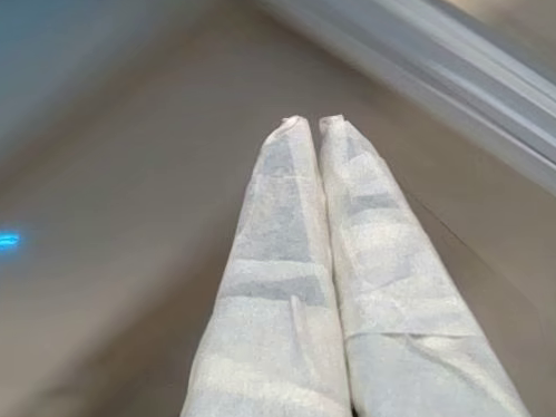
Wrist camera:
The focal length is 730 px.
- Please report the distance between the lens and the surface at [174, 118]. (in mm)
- 512 millimeters
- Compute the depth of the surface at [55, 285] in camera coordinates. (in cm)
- 43.9 centimeters
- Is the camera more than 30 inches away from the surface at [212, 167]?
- no
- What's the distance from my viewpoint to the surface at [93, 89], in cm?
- 48.8 centimeters
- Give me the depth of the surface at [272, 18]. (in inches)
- 22.6 inches
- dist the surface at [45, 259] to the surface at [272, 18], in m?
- 0.265 meters
